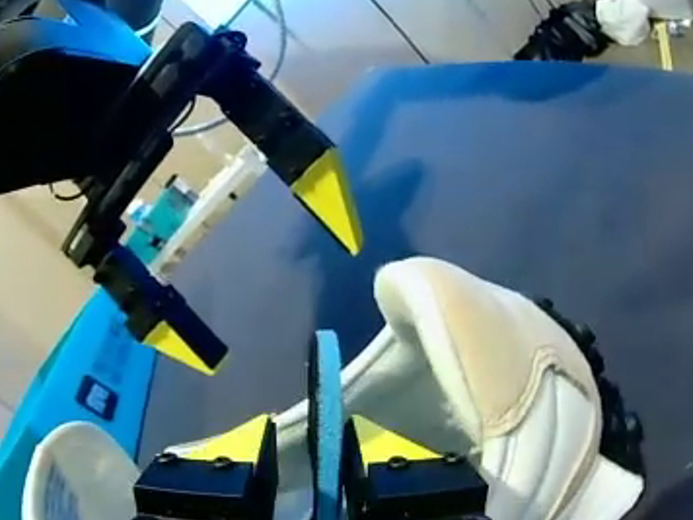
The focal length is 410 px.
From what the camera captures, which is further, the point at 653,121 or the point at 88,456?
the point at 653,121

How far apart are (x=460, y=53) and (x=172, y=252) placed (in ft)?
5.819

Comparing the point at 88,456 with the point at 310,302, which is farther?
the point at 310,302

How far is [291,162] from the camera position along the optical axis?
147 millimetres

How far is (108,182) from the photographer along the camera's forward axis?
16.4 centimetres

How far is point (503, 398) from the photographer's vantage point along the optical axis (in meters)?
0.081

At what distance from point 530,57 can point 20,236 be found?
10.947 feet

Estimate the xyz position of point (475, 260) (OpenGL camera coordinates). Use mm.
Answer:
(86, 0, -265)

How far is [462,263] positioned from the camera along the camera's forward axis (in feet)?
0.894

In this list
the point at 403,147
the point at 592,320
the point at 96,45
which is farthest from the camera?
the point at 403,147

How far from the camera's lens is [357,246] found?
0.496 ft

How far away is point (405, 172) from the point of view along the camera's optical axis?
16.56 inches

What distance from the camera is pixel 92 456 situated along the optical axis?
4.01 inches

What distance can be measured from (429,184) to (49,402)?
46.9 centimetres

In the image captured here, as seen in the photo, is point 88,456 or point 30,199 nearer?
point 88,456

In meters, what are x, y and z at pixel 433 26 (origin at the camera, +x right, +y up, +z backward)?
(0.469, 1.200, -1.852)

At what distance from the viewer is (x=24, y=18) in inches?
3.61

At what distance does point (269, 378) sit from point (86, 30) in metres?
0.295

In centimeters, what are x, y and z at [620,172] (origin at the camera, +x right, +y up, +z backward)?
(17.4, 5.5, -21.5)

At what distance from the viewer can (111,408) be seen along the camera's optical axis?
17.22 inches

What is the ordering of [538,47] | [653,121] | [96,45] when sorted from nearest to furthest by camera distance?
[96,45]
[653,121]
[538,47]

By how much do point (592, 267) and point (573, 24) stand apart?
2.151 metres

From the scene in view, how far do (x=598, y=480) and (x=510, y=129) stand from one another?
0.303m
